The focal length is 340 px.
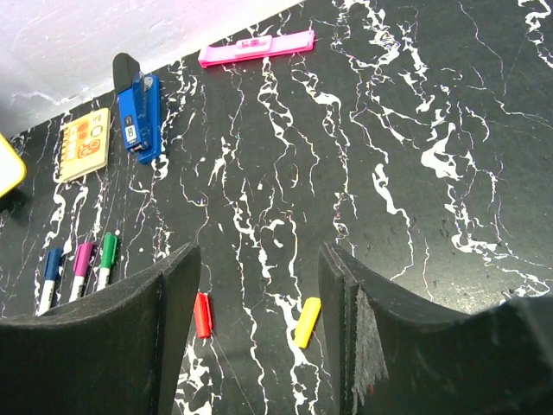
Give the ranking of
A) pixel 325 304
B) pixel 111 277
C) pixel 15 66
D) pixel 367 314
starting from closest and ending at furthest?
pixel 367 314 < pixel 325 304 < pixel 111 277 < pixel 15 66

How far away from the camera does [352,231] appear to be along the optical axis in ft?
1.001

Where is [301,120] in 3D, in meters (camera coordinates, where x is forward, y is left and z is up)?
(0.373, -0.027, 0.099)

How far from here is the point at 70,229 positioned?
439 millimetres

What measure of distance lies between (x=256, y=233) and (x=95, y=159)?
27.4 cm

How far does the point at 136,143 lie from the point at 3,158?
23.0cm

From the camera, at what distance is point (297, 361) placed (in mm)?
279

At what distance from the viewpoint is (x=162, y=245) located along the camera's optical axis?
375 millimetres

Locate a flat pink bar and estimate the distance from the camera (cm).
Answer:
(257,48), 42.8 cm

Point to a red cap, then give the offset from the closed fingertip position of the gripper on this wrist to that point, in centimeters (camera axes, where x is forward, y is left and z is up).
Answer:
(202, 315), offset (16.6, 6.1, -8.0)

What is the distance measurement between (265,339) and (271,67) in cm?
31.6

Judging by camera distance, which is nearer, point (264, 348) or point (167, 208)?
point (264, 348)

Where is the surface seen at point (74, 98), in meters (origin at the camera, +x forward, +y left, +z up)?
(0.554, 0.333, 0.184)

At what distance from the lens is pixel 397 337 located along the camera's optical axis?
59 millimetres

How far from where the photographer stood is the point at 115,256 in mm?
393

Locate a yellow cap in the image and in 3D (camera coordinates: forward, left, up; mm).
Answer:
[307,322], at (280, -25, -92)

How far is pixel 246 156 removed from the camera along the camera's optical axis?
38.2 centimetres

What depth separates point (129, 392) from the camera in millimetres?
74

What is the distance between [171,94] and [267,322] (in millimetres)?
342

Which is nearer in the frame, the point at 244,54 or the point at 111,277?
the point at 111,277

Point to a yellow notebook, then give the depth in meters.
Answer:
(85, 144), 0.480 meters
